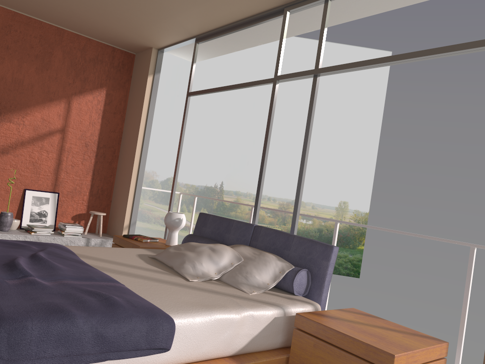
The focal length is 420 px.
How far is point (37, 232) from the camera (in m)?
5.622
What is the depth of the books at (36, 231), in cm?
565.0
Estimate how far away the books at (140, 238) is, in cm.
443.8
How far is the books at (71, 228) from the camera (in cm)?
588.0
